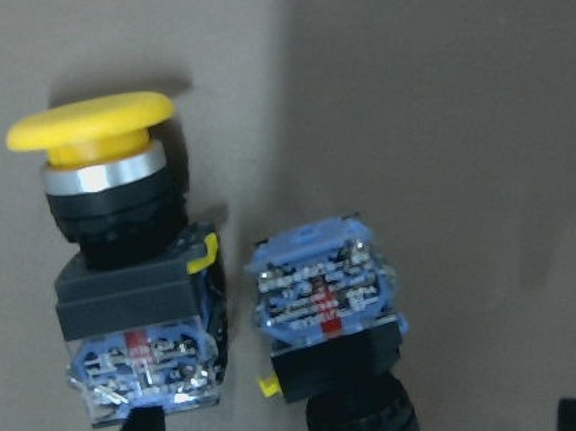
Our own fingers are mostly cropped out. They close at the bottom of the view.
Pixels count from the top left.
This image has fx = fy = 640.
In this picture, the yellow-capped push-button switch at (98, 130) is left of the gripper or right?
=> Left
Teleop question: on the wrist feed, do I drive up or down to aim at the yellow-capped push-button switch at (98, 130)?
=> Up
How far does the yellow-capped push-button switch at (98, 130) lie from the point of view of this shot?
=> 5.9 in
